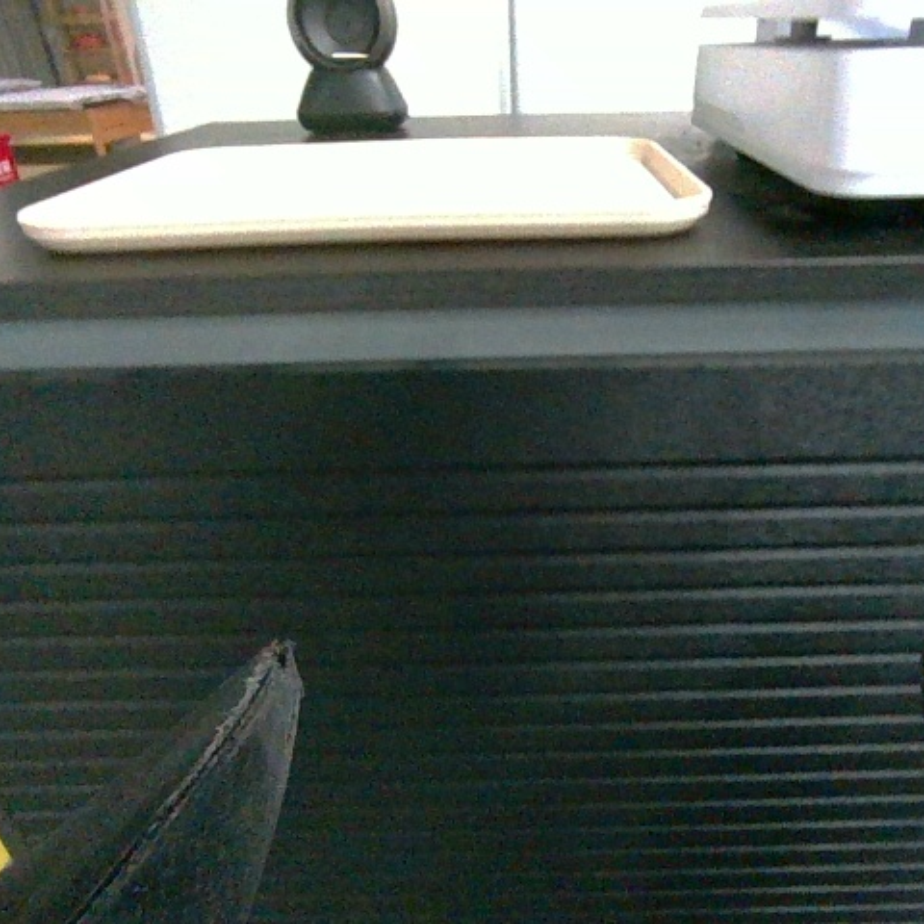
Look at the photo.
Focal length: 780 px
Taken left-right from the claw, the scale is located 0.12 meters right.
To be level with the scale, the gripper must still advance 0.26 meters.
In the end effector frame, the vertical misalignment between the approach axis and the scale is 0.05 meters up.
